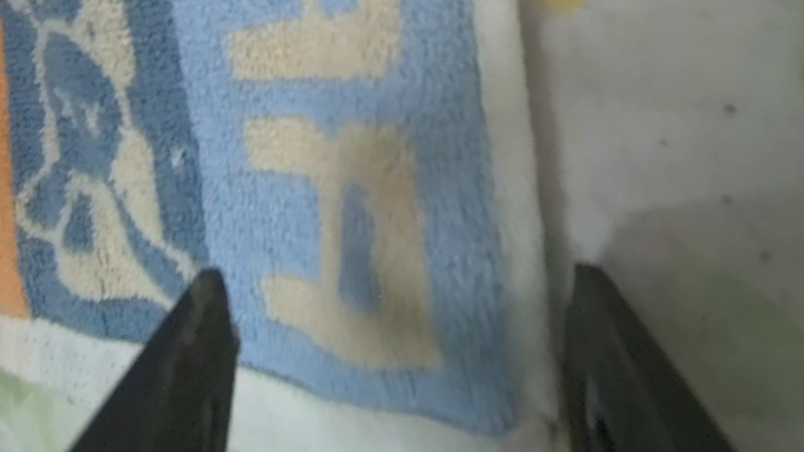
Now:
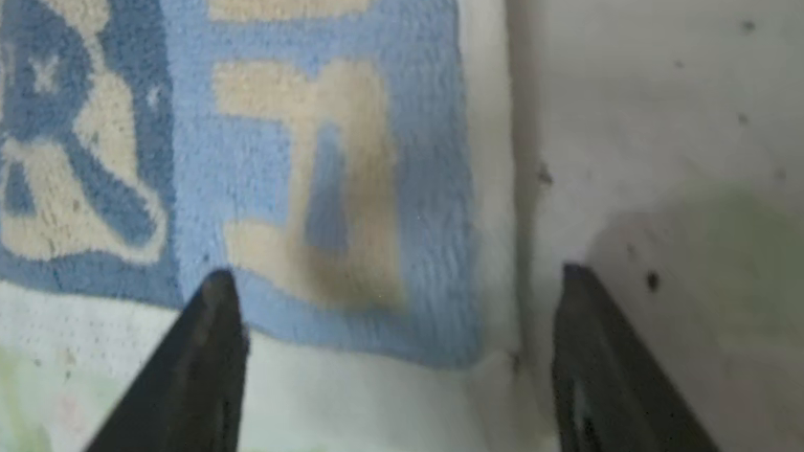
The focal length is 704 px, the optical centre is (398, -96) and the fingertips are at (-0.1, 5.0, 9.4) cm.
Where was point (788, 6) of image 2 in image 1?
[769, 91]
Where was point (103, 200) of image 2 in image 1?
[141, 252]
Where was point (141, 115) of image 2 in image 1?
[165, 177]
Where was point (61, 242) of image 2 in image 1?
[111, 284]
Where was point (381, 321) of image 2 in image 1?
[417, 382]
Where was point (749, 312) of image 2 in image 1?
[737, 392]
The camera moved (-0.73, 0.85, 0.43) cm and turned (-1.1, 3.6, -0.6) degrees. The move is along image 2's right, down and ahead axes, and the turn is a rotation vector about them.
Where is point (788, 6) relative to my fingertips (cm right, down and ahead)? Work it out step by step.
Same point in image 1: (769, 91)
Lens distortion: small
Without the rotation = (769, 91) rotated by (1.1, -3.6, 0.6) degrees = (711, 75)
Shift in x = 711 − 788 = -77 px
Pixels from centre = 711 − 398 = 313 px
Depth = (focal length × move right − pixels from centre × move ahead) / shift = (704 × (-0.73) − 313 × 0.43) / (-77) = (-513.92 − 134.59) / (-77) = -648.51 / (-77) = 8.4 cm
Right of the camera = (x − centre x) × depth / focal length = (788 − 398) × 8.4 / 704 = 4.7 cm
Down from the camera = (y − centre y) × depth / focal length = (6 − (-96)) × 8.4 / 704 = 1.2 cm
From the fingertips = (right, down, depth) − fingertips = (4.7, 1.2, 8.4) − (-0.1, 5.0, 9.4) = (4.8, -3.8, -1.0) cm
Between the fingers? no
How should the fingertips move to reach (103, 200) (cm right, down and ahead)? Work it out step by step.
Same point in image 1: (141, 252)
Lens distortion: small, but non-square pixels can throw off triangulation
Depth ≈ 13.7 cm
Right of the camera ≈ -5.7 cm
Down from the camera ≈ 5.4 cm
From the fingertips = (right, down, depth) − fingertips = (-5.7, 5.4, 13.7) − (-0.1, 5.0, 9.4) = (-5.6, 0.4, 4.3) cm
Between the fingers? no
